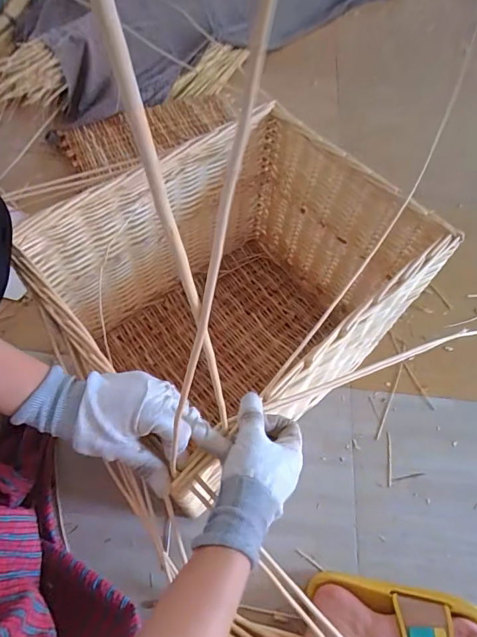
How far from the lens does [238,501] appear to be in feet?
1.130

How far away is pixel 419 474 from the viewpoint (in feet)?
2.459

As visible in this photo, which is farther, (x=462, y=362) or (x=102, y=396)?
(x=462, y=362)

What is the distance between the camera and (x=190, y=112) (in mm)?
1225

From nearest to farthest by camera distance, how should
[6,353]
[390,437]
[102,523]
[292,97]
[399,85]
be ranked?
[6,353] < [102,523] < [390,437] < [399,85] < [292,97]

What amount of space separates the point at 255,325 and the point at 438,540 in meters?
0.509

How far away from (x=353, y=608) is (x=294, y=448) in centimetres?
35.3

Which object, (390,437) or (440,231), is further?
(390,437)

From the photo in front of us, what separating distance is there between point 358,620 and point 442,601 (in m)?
0.118

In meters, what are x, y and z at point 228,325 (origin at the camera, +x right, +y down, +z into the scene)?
(-0.021, 0.015, 0.887)

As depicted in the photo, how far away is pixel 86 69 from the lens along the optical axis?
118.3 centimetres

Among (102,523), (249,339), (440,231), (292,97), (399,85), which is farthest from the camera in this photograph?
(292,97)

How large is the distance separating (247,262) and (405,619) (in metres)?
0.703

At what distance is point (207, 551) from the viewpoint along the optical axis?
0.321 meters

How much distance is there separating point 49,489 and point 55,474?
2.6 centimetres

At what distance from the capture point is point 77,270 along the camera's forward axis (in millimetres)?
684

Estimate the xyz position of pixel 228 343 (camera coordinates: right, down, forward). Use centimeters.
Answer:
(-2.0, 5.2, 86.7)

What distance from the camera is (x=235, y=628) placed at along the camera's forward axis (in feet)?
1.946

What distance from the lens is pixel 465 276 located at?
0.990 meters

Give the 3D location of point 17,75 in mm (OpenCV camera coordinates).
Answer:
(-514, -567, 981)

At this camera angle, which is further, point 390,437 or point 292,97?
point 292,97

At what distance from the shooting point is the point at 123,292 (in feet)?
2.637

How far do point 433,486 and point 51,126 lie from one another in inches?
48.96
